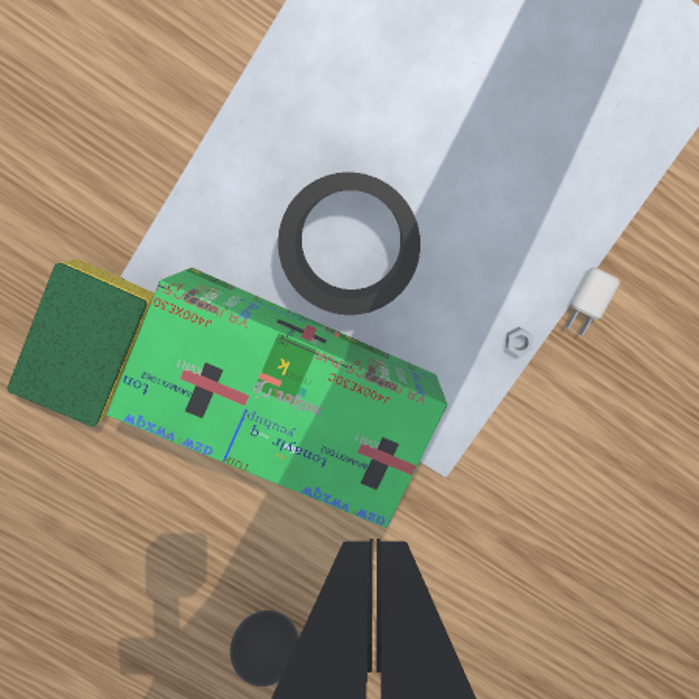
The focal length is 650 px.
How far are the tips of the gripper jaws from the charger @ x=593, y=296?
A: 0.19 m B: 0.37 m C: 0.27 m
B: 0.37 m
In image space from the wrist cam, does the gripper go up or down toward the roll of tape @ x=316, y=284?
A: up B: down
A: up
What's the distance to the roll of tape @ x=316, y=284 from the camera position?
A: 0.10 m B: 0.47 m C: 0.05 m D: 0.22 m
B: 0.47 m
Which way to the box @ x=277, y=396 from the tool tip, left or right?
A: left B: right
A: left
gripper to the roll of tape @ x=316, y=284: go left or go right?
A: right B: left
B: left
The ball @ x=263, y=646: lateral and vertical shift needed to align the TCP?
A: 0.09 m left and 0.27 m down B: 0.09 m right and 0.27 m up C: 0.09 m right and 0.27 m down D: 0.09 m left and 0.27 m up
A: 0.09 m left and 0.27 m down
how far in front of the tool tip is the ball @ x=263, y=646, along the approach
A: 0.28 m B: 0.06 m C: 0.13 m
A: 0.28 m
